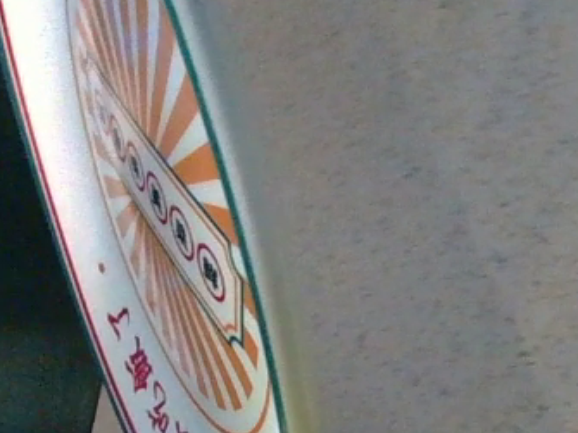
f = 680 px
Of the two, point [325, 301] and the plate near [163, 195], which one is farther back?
Point [325, 301].
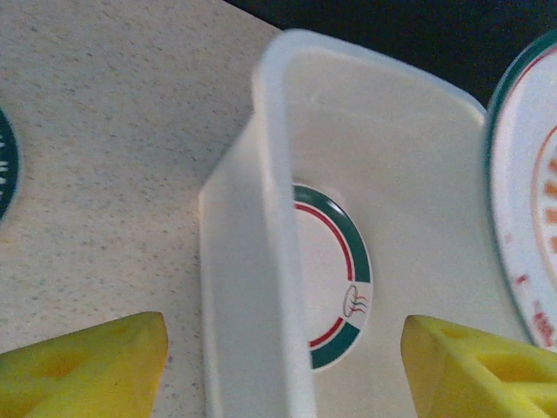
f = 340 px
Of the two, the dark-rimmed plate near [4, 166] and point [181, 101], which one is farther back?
Point [181, 101].
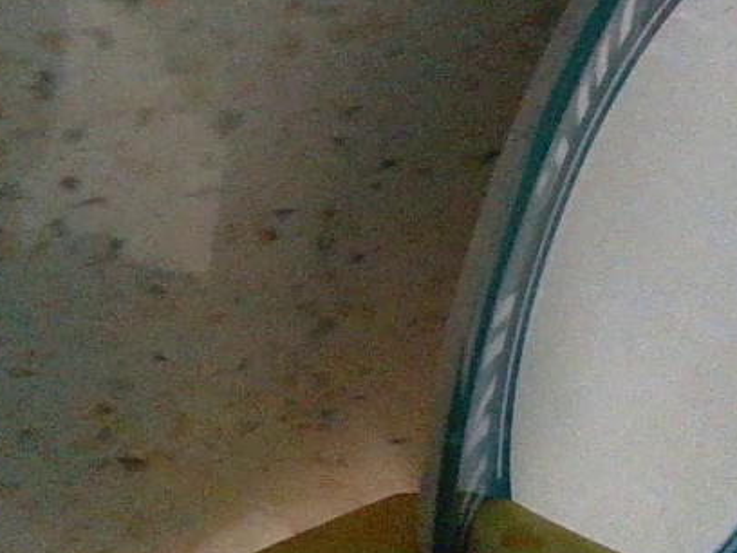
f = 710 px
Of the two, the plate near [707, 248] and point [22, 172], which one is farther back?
The plate near [707, 248].
